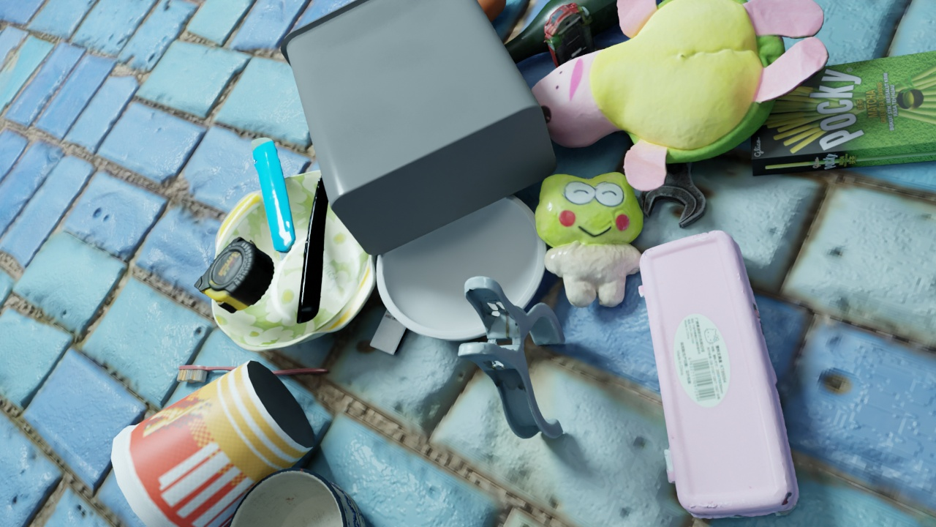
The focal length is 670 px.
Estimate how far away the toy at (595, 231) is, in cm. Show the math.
Edge pixels: (607, 172), (607, 307)
Real size across the line of sight ≈ 11.0 cm
Apparent size = 307 - 172 = 135 px
Distance = focal length * real size / apparent size = 670 * 11.0 / 135 = 54.6 cm
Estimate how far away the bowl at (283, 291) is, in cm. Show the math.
Edge pixels: (294, 175), (294, 345)
Real size across the line of sight ≈ 16.8 cm
Apparent size = 345 - 175 = 170 px
Distance = focal length * real size / apparent size = 670 * 16.8 / 170 = 66.2 cm
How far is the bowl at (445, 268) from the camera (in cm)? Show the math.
Edge pixels: (389, 312), (543, 242)
Real size across the line of sight ≈ 14.9 cm
Apparent size = sqrt((543 - 389)^2 + (312 - 242)^2) = 169 px
Distance = focal length * real size / apparent size = 670 * 14.9 / 169 = 59.1 cm
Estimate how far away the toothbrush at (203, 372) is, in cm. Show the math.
Edge pixels: (177, 373), (326, 373)
Real size across the line of sight ≈ 14.7 cm
Apparent size = 326 - 177 = 149 px
Distance = focal length * real size / apparent size = 670 * 14.7 / 149 = 66.1 cm
